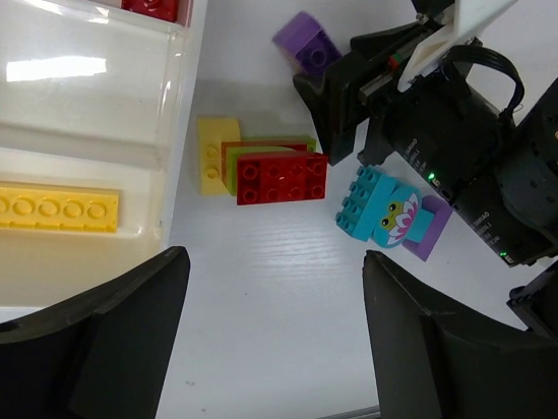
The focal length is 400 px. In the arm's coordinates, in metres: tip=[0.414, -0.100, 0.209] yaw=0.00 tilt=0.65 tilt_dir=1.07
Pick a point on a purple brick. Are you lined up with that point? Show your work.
Purple brick: at (303, 41)
Where the gripper would land if lowered straight down: (199, 165)
Error right in the picture ~ 0.082 m
Error up in the picture ~ 0.092 m
Picture right, in the arm's axes = (cos(yaw), sin(yaw)) = (cos(0.00), sin(0.00)) = (1.000, 0.000)
Picture up, in the arm's axes = (-sin(yaw), cos(yaw)) = (0.000, 1.000)
Move = error right * picture right + error up * picture up = 0.082 * (1.000, 0.000) + 0.092 * (0.000, 1.000) = (0.082, 0.092) m
Target = tip + move = (0.414, -0.100) + (0.082, 0.092) = (0.496, -0.008) m
Distance to move = sqrt(0.082**2 + 0.092**2) = 0.123 m
Lined up (within 0.02 m)? 0.123 >= 0.02, so no
